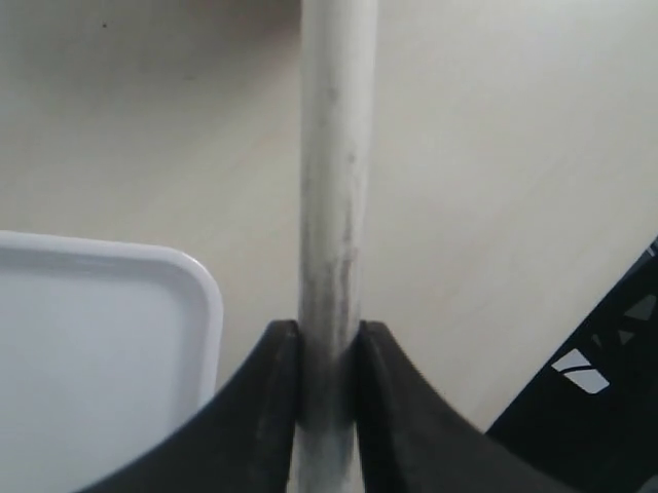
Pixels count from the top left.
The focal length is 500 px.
**What's the distance from my viewpoint to the point at x=301, y=331?**
around 103 mm

**Tell me how far into the scene the point at x=96, y=253 sits, measured from the camera.**
around 216 mm

**Looking at this photo, is the point at x=294, y=368 or the point at x=421, y=40 farther from where the picture was taken?**
the point at x=421, y=40

